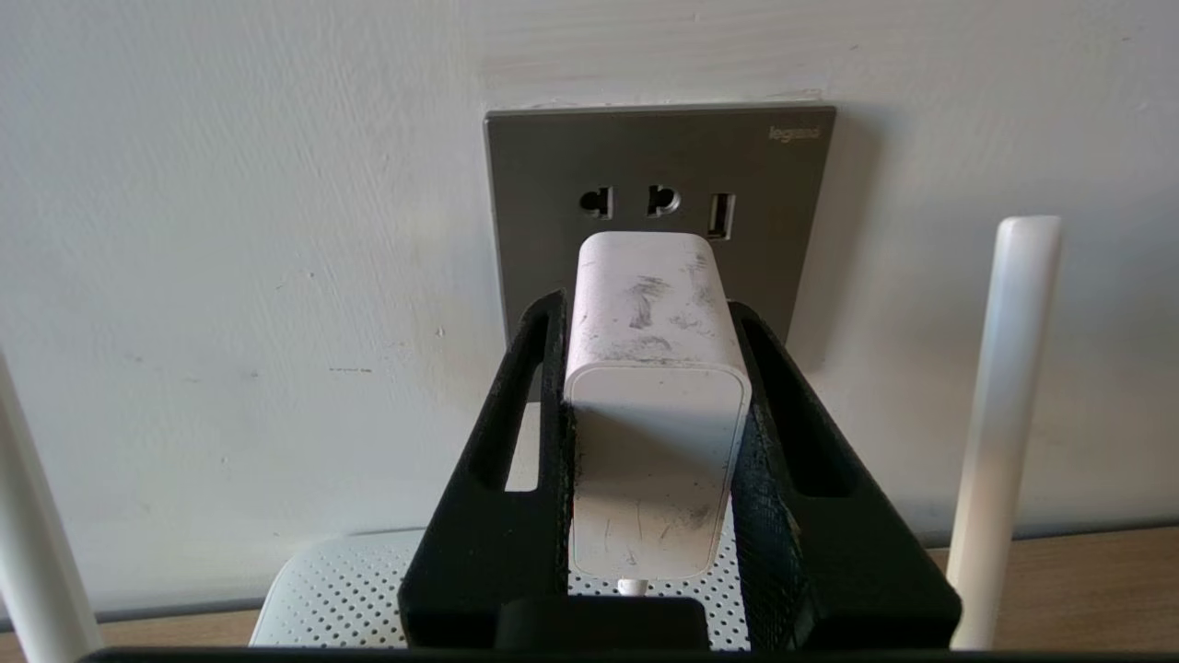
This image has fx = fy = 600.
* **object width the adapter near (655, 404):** 2.8 cm
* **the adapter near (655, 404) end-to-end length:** 6.9 cm
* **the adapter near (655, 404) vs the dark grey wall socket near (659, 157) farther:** the dark grey wall socket
